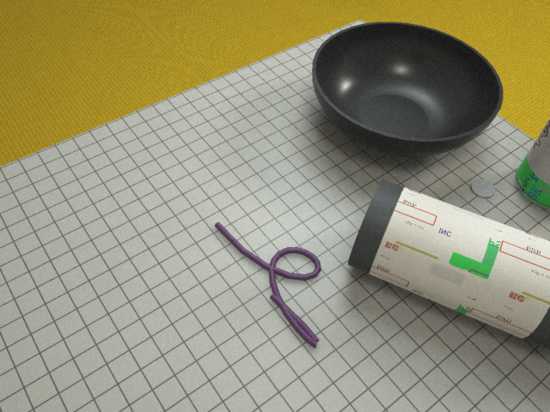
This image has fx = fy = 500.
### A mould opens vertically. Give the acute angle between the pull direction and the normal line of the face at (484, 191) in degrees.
About 1°.

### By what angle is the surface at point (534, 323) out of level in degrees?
About 74°.

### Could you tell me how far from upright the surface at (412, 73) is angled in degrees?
About 49°.

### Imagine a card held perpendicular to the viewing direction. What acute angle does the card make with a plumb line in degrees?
About 52°.

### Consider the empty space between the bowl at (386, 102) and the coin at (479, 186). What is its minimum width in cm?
About 3.1 centimeters.

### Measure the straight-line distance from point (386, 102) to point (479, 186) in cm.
About 11.5 centimeters.

